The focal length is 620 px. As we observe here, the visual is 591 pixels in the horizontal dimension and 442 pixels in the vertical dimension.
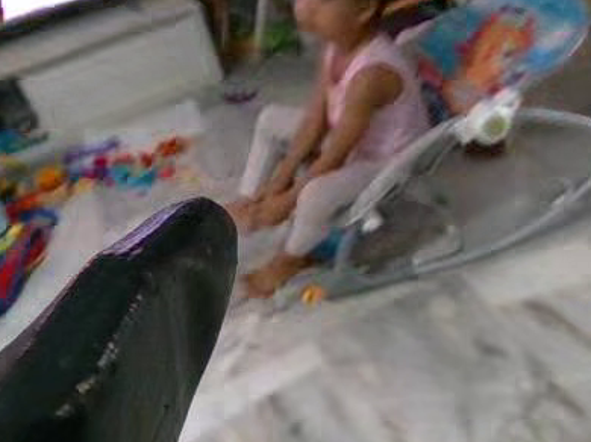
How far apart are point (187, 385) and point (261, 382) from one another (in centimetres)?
110.0

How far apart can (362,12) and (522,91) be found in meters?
0.326

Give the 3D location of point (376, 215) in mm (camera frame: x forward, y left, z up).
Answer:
(1173, -157, 10)

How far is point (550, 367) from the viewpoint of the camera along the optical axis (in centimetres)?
103.1

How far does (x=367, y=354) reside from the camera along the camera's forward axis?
114.5cm

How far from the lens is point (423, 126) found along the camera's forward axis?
46.90 inches

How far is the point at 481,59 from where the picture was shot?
4.112 ft

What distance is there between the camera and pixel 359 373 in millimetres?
1119

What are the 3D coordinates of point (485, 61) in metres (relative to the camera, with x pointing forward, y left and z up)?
(1.243, -0.400, 0.336)

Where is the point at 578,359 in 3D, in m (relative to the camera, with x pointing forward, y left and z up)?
(1.027, -0.492, -0.243)

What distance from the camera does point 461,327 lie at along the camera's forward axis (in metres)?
1.135

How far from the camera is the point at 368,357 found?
113.9cm

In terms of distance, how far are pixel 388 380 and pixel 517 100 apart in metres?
0.552

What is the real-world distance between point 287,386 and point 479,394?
0.344m

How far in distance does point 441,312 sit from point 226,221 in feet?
3.672

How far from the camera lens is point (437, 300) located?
1196mm

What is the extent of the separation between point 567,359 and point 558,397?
0.077 m

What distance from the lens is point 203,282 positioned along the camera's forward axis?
3.59 inches
